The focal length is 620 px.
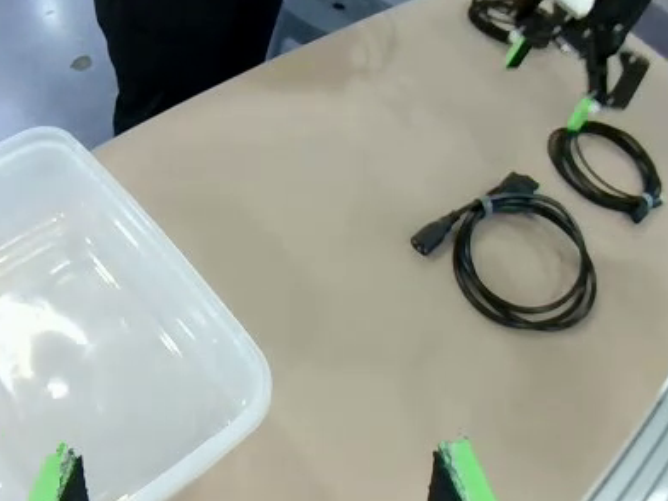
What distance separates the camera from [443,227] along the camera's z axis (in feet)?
2.048

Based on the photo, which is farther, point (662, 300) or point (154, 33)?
point (154, 33)

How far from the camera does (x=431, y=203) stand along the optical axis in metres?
0.663

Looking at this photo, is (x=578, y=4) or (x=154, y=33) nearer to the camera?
(x=578, y=4)

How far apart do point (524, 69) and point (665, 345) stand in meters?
0.439

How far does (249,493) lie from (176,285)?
0.573 ft

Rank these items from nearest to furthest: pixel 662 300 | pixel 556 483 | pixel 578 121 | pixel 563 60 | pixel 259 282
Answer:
pixel 556 483, pixel 259 282, pixel 662 300, pixel 578 121, pixel 563 60

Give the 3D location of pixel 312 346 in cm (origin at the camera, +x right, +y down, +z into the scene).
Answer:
(-1.8, 8.5, 54.4)

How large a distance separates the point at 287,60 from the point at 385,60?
0.132 metres

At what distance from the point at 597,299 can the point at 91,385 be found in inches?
20.18

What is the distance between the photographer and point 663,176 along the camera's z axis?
0.767 meters

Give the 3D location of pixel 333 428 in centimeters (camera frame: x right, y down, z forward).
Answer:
(0.1, 14.8, 50.2)

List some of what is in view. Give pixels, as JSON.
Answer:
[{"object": "clear plastic container", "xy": [178, 264]}]

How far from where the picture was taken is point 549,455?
1.692 feet

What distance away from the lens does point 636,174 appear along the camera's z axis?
2.483 feet

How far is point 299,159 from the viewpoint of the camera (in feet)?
2.200

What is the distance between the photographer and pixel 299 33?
166.5 cm

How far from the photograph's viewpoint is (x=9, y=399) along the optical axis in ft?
1.510
